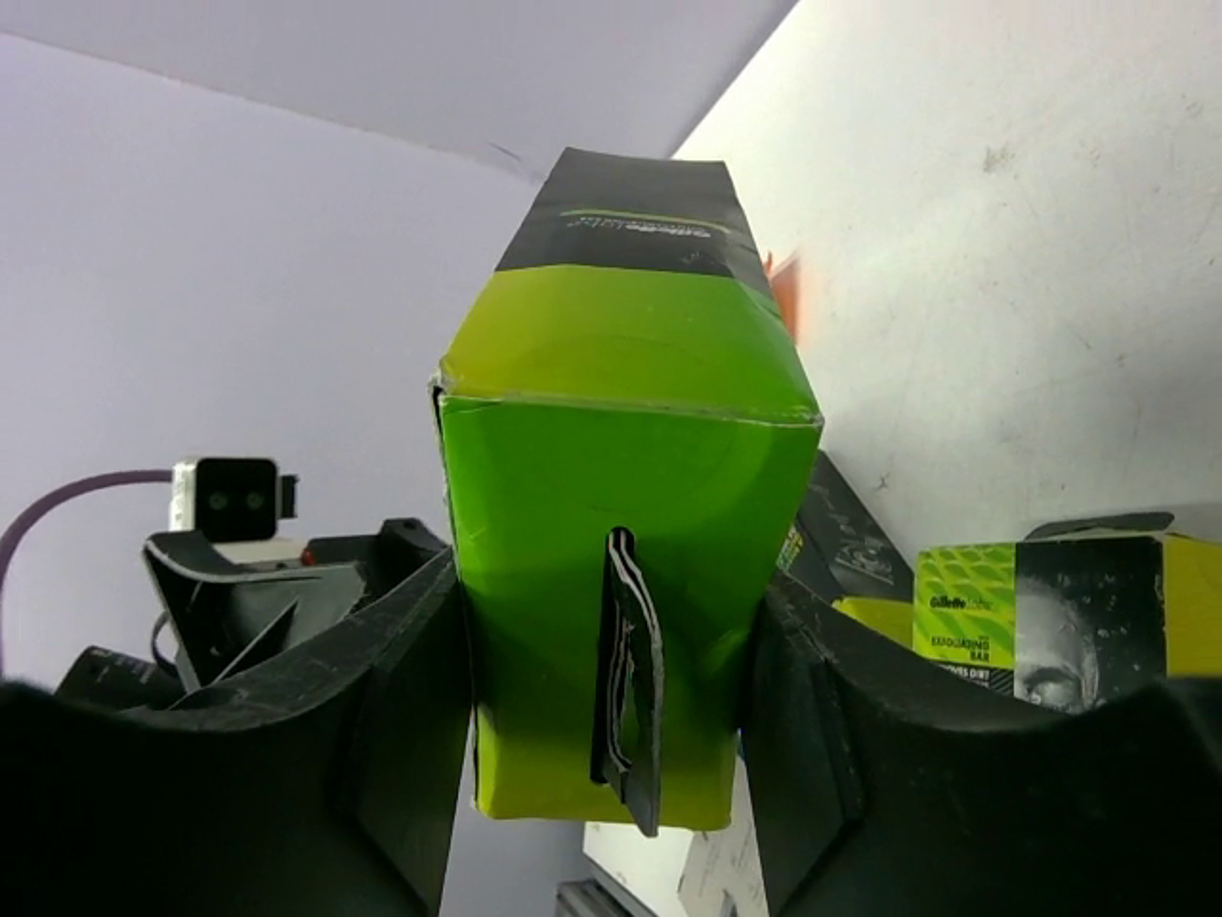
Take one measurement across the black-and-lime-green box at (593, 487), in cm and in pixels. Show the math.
Actual size: about 4.8 cm
Opposite edges: (448, 479), (798, 499)
Size in the image = sqrt((798 - 448)^2 + (499 - 479)^2) = 351 px
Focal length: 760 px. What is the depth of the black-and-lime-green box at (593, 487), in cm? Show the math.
Depth = focal length * actual size / size in the image = 760 * 4.8 / 351 = 10.4 cm
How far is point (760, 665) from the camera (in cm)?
11.4
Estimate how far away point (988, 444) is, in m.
0.342
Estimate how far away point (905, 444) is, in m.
0.394
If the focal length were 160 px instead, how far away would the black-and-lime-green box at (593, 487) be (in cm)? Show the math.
Depth = focal length * actual size / size in the image = 160 * 4.8 / 351 = 2.2 cm
